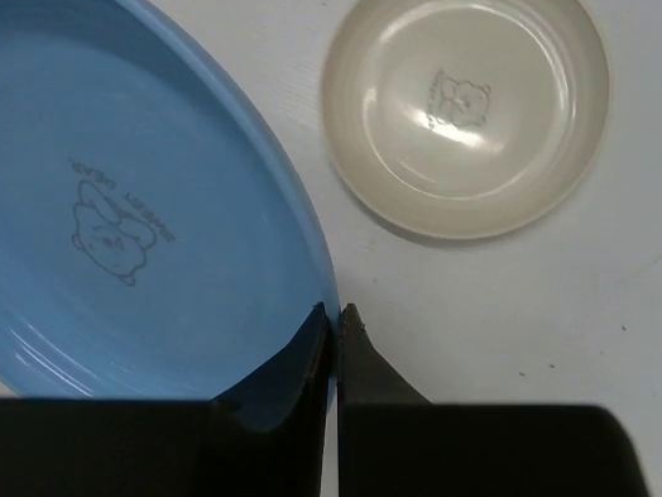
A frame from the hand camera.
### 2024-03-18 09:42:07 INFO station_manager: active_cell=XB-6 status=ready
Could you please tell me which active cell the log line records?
The log line records the active cell as XB-6.

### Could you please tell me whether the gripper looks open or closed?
The gripper looks closed, with its fingers together at the rim of the blue dish.

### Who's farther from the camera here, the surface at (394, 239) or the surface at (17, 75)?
The surface at (394, 239).

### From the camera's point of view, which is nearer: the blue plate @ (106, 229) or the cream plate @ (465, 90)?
The blue plate.

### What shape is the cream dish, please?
Round

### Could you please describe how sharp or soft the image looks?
Slightly soft and grainy

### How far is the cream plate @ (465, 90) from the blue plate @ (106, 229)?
11 inches.

